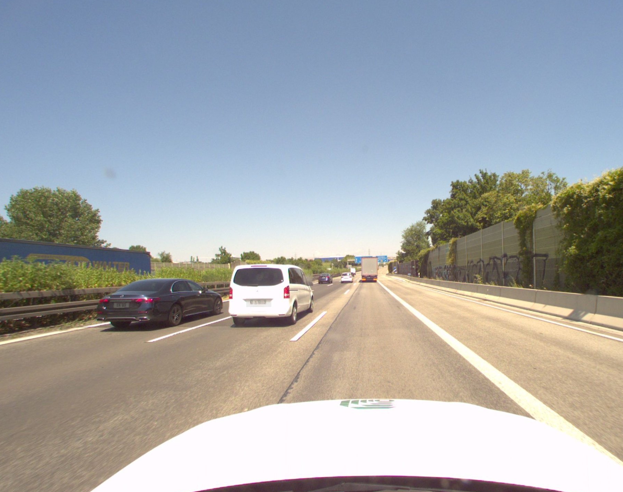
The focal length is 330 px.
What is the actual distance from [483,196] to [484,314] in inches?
962

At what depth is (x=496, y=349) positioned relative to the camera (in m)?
5.88

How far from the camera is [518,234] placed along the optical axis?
1738 centimetres

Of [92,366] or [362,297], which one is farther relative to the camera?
[362,297]

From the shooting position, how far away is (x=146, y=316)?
31.5 ft

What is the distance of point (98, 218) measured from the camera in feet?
167

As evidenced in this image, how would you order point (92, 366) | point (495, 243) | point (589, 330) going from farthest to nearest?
point (495, 243) → point (589, 330) → point (92, 366)

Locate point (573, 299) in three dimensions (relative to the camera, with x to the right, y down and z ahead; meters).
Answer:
(8.50, 1.70, 9.55)

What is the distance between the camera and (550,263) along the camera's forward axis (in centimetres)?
1411

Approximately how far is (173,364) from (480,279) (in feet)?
69.7

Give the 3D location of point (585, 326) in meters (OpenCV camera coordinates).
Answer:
(7.39, 2.11, 7.85)

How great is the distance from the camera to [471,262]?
1033 inches

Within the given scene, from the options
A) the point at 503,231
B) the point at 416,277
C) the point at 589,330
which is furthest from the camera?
the point at 416,277

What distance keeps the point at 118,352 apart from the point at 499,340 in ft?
26.3

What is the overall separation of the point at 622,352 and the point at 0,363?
1137 centimetres

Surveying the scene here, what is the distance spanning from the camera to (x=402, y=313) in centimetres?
1198

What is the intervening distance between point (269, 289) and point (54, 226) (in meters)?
50.4

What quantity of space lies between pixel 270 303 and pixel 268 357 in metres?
2.28

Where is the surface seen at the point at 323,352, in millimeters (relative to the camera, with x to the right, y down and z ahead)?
(271, 2048, 6377)

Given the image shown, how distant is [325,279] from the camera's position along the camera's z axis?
49.4 meters

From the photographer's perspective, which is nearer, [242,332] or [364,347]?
[364,347]

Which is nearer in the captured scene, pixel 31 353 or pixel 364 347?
pixel 364 347

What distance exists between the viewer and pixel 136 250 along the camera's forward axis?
32894 mm
